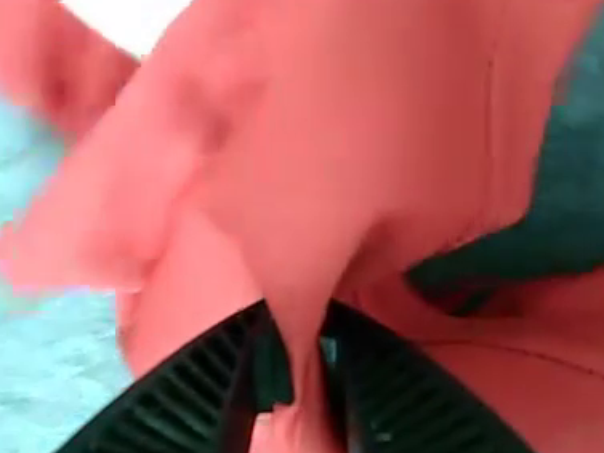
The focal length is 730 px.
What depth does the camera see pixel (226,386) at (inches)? 4.2 in
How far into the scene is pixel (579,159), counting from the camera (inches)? 7.0 in
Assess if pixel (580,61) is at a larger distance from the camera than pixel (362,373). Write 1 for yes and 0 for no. 1
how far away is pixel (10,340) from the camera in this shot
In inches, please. 8.7 in
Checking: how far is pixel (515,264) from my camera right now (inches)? 7.8 in
